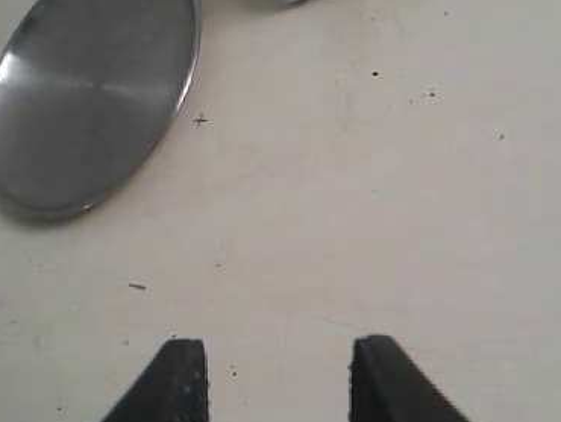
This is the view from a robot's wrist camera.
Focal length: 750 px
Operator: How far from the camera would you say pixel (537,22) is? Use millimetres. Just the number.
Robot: 354
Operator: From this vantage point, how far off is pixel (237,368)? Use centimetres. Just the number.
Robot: 38.6
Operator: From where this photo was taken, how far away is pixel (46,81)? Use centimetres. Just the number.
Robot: 55.1
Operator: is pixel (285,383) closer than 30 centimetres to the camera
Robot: Nope.
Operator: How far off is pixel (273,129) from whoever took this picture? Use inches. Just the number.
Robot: 16.7
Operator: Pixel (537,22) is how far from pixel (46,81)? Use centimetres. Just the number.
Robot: 35.5
